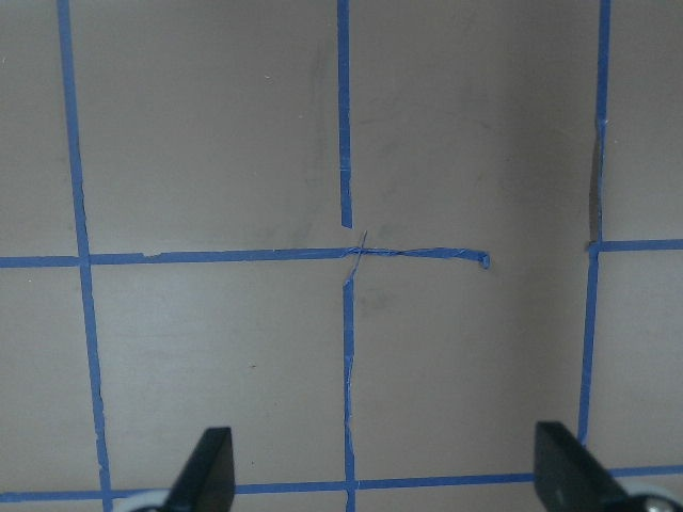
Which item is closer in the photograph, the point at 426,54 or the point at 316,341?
the point at 426,54

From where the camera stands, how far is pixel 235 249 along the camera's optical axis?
460 mm

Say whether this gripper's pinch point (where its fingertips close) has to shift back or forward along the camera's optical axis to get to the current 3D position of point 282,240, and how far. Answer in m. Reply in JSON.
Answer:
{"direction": "forward", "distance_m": 0.300}

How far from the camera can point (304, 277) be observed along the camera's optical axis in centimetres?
46.6

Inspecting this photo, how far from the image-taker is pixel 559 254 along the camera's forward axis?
0.472 metres

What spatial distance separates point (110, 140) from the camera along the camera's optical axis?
44.1cm

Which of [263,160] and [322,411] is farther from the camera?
[322,411]

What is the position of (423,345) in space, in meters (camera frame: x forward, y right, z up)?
(0.481, 0.078, -0.085)

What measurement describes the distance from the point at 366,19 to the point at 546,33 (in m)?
0.162

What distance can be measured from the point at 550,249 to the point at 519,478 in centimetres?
23.8

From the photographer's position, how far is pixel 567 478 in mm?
124

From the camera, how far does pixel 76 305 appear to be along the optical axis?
0.462 metres

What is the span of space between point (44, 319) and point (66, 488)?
17.3cm

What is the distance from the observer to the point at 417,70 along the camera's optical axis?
441mm

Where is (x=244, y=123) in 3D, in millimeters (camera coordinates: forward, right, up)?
(443, -88, 120)

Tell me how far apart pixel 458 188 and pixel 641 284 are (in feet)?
0.674

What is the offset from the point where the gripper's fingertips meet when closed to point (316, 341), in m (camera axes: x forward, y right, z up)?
(0.316, -0.038, -0.023)

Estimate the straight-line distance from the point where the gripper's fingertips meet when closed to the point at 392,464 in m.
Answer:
0.372

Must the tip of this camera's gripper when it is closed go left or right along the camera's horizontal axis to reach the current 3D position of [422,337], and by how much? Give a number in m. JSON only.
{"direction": "right", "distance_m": 0.064}

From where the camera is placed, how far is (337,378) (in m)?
0.483

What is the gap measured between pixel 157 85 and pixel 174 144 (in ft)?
0.171

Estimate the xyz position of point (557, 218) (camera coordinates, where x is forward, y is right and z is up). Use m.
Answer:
(0.466, 0.202, 0.037)

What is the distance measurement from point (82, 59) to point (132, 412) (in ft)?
1.076

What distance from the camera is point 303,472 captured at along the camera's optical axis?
49.6 centimetres
